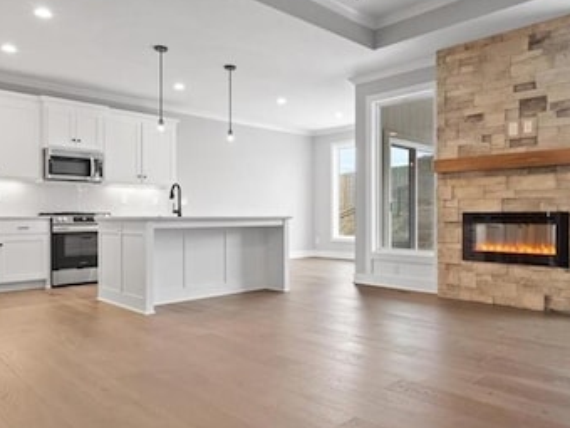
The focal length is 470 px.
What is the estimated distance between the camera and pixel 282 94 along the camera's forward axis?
25.0 feet

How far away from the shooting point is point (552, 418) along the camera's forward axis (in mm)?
2059

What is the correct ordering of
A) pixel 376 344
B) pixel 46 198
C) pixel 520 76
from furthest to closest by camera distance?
pixel 46 198 > pixel 520 76 > pixel 376 344

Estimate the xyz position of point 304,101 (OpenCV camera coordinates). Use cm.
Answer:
(35, -189, 805)

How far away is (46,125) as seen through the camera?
6.66 m

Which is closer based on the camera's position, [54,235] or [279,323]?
[279,323]

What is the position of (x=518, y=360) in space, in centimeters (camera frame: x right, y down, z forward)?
(150, 93, 293)

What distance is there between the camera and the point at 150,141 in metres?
7.82

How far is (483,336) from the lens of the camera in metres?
3.53

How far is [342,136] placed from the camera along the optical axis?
10343 millimetres

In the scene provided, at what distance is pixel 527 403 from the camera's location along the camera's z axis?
88.0 inches

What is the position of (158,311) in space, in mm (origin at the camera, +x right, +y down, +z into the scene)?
(-1214, 947, 4603)

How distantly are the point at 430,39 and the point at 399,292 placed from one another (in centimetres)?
294

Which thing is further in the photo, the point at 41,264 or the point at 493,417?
the point at 41,264

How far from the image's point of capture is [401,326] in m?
3.87

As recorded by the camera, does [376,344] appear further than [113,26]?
No

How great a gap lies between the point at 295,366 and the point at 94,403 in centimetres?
112

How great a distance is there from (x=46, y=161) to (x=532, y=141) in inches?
240

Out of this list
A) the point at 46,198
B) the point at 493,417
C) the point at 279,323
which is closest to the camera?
the point at 493,417

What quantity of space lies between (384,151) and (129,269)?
3.63 metres

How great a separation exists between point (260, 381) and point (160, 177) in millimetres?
5930

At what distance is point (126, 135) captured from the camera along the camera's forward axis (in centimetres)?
753

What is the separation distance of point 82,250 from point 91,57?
258 centimetres
